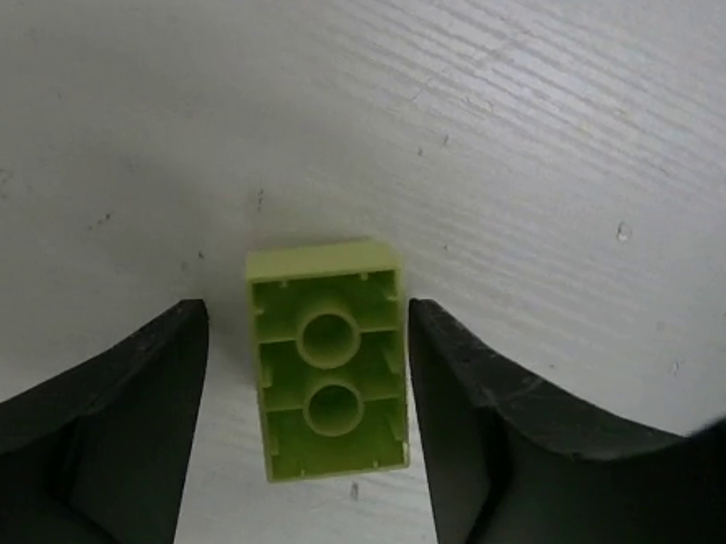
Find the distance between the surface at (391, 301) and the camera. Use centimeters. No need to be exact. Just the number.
14
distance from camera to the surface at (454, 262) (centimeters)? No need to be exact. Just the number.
16
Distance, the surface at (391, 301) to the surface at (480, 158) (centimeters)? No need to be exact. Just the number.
4
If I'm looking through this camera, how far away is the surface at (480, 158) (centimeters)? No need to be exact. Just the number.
15
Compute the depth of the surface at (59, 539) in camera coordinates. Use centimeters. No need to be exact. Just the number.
7
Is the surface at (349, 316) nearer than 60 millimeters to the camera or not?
nope
